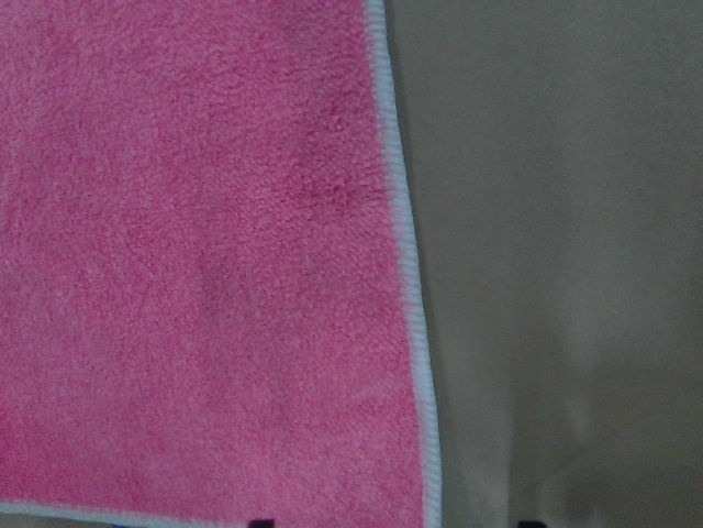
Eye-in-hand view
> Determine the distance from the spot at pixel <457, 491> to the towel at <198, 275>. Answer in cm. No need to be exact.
12 cm.
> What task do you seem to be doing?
I seem to be handling or folding a pink cloth, though the exact task isn't clear.
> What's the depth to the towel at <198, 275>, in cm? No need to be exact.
19 cm.
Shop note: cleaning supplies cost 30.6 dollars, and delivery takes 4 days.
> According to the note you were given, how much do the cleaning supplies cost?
The cleaning supplies cost 30.6 dollars.
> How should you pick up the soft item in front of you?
Pinch it gently by an edge.
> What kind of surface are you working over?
A plain, dull grey-brown surface.
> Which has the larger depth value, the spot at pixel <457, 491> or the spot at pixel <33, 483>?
The spot at pixel <33, 483>.
